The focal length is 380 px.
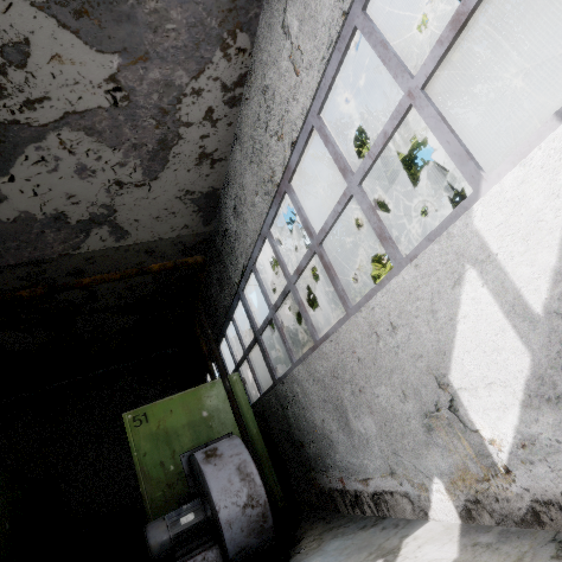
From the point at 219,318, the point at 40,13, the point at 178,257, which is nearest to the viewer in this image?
the point at 40,13

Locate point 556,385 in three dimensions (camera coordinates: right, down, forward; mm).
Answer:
(2122, 803, 2779)

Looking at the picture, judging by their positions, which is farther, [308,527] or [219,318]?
[219,318]

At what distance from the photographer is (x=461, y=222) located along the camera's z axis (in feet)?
10.5

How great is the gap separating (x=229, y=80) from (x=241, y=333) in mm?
6256

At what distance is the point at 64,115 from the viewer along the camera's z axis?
578 cm

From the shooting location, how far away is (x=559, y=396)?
9.13 feet

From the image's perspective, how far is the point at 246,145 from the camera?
6.93m

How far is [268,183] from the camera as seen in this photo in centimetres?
646

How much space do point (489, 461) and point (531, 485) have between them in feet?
1.34

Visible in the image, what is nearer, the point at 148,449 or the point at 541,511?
the point at 541,511

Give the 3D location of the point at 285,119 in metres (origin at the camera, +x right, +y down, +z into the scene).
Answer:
(0.08, -2.37, 5.47)

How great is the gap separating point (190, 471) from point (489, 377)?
5.05 metres

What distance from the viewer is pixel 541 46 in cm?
630

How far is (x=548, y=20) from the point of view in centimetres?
538

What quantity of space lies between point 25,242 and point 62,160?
236 cm

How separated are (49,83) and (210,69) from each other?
2207mm

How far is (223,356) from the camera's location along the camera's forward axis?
12.6m

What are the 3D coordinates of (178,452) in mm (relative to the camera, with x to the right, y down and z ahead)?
(-1660, 2815, 6503)

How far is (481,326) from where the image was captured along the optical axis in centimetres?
326

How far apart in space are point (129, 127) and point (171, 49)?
151cm

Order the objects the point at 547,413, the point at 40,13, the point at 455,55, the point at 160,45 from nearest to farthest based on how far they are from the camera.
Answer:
the point at 547,413
the point at 40,13
the point at 160,45
the point at 455,55

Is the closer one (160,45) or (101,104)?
(160,45)
